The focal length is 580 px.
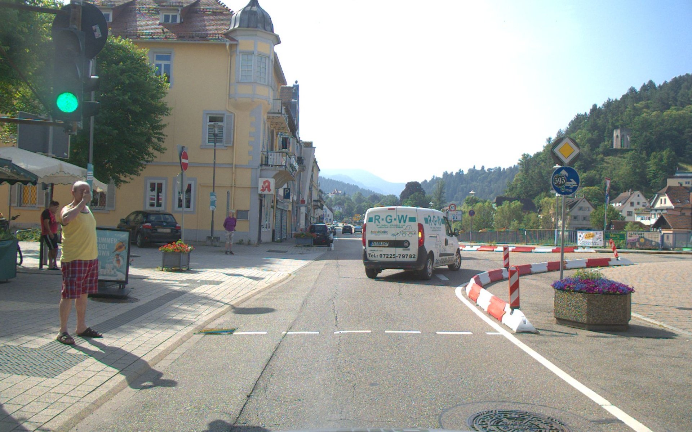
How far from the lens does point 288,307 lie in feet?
33.5

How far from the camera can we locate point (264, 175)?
31911mm

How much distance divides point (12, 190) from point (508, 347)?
12.2 metres

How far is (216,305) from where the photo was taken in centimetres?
1013

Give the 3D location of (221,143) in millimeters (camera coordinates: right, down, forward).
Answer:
(-7092, -3617, 31740)

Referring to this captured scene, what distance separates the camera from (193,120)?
104ft

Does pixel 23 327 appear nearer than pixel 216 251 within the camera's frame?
Yes

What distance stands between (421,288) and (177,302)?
214 inches

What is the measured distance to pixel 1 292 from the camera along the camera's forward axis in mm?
9793

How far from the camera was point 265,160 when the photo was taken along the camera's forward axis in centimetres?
3212

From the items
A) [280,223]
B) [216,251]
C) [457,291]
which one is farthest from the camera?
[280,223]

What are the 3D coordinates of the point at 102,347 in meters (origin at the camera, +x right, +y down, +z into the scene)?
(-2.81, 1.45, 6.56)

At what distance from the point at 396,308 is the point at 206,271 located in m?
7.35

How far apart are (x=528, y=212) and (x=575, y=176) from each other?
391cm

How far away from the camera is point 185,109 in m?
31.7

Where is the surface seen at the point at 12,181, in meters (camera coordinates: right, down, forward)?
(-6.96, -0.61, 11.94)

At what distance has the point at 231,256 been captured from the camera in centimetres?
2248

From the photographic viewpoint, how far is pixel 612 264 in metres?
19.2

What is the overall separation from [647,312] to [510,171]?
3660mm

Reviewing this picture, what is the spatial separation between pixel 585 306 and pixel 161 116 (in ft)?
90.9

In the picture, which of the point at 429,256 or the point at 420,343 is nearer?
the point at 420,343

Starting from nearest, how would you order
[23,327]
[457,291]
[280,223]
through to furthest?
1. [23,327]
2. [457,291]
3. [280,223]

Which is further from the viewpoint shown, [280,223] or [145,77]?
[280,223]
